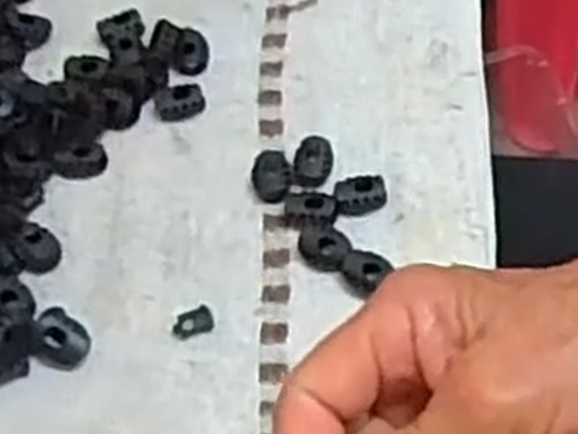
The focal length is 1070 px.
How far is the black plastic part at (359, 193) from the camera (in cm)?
45.1
